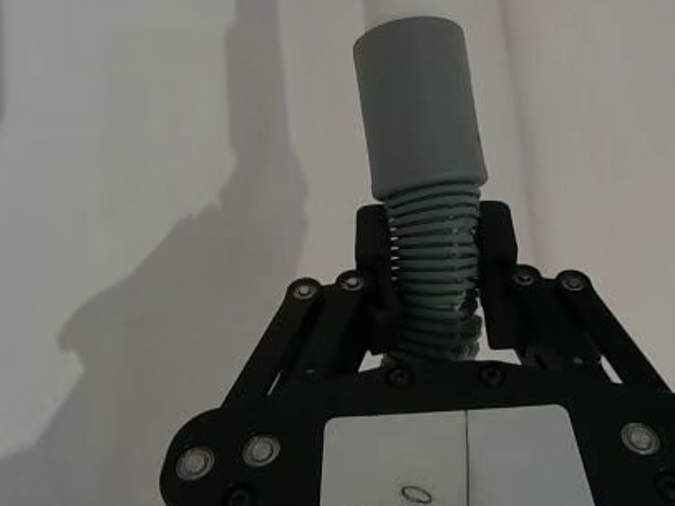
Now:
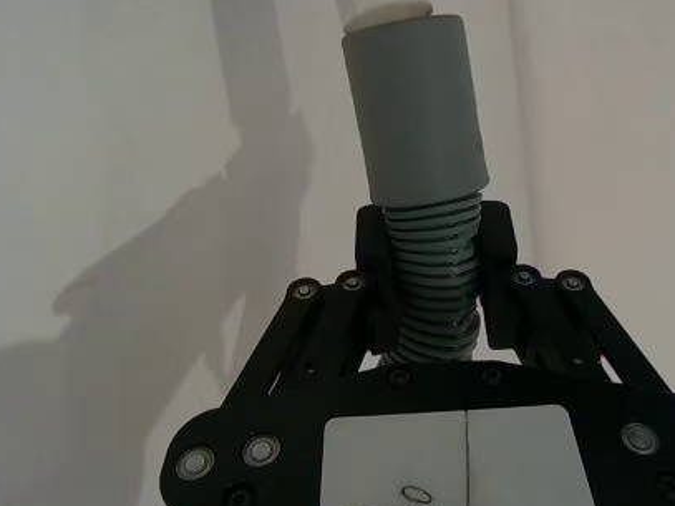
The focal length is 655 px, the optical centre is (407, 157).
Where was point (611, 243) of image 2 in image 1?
hidden
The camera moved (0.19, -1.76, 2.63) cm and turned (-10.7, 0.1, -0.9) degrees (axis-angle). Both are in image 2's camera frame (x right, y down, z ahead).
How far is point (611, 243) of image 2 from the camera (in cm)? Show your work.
Match in image 1: hidden, so can't triangulate
Estimated depth ≈ 44.7 cm
